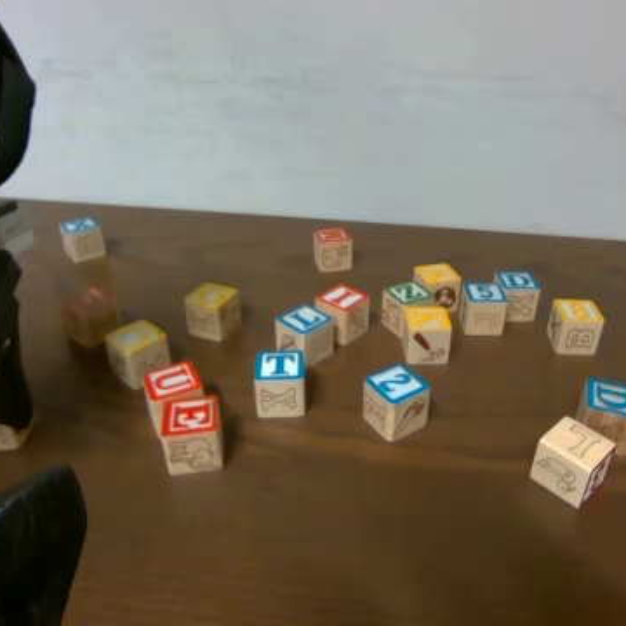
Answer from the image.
As seen in the photo, from the gripper the pale block at (578, 320) is off to the right.
Best lateral move for the gripper to clear the cube at (280, 366): right.
